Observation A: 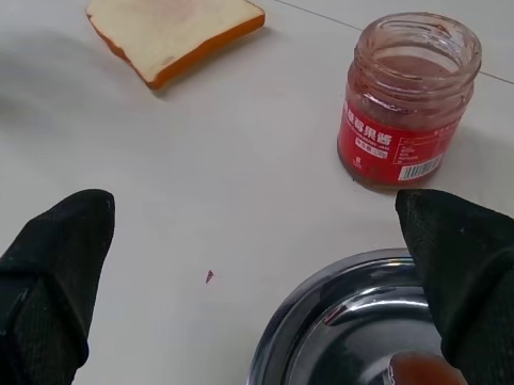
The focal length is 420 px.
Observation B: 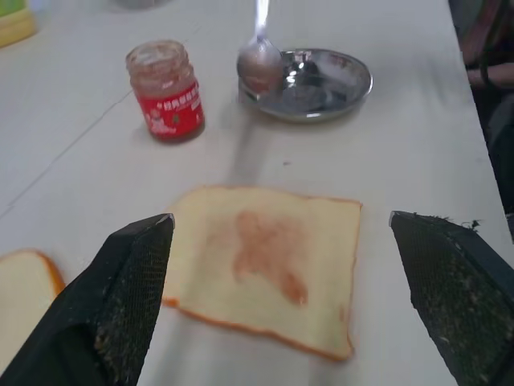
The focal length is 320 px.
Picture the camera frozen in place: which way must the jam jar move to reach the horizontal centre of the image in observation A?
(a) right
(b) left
(b) left
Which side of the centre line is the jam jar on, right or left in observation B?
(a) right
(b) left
(b) left
